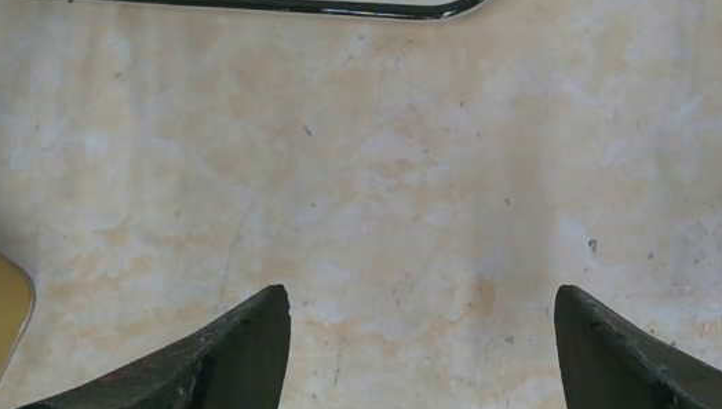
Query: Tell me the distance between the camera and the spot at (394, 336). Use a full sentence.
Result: From where the picture was taken, the spot at (394, 336) is about 293mm away.
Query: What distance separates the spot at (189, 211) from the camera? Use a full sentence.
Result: The z-distance from the camera to the spot at (189, 211) is 344mm.
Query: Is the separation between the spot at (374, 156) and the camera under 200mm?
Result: no
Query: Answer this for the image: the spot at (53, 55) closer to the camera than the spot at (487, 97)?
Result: no
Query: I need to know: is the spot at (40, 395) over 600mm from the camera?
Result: no
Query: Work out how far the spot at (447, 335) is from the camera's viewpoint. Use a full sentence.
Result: From where the picture was taken, the spot at (447, 335) is about 284mm away.
